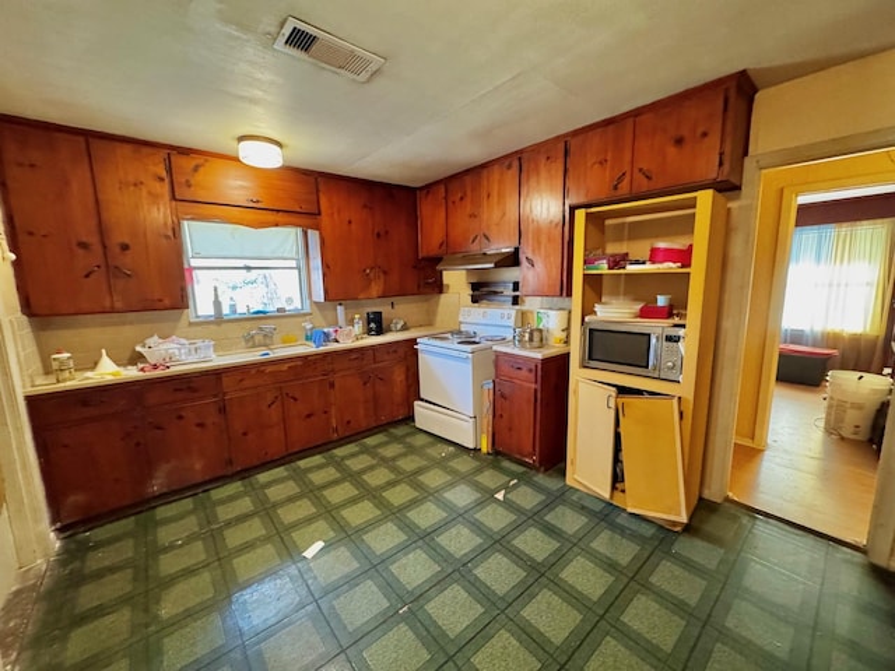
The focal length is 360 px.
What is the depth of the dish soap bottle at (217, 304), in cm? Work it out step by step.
Opposite edges: (215, 285), (218, 319)
True size: about 29.6 cm
Size in pixels = sqrt((218 - 215)^2 + (319 - 285)^2) = 34 px
Distance = focal length * true size / size in pixels = 360 * 29.6 / 34 = 313.4 cm
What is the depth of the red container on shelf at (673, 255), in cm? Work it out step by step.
Opposite edges: (648, 254), (692, 255)
True size: about 25.5 cm
Size in pixels = sqrt((692 - 648)^2 + (255 - 254)^2) = 44 px
Distance = focal length * true size / size in pixels = 360 * 25.5 / 44 = 208.6 cm
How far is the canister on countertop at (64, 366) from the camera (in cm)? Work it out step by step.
Opposite edges: (61, 350), (61, 382)
True size: about 20.3 cm
Size in pixels = 382 - 350 = 32 px
Distance = focal length * true size / size in pixels = 360 * 20.3 / 32 = 228.4 cm
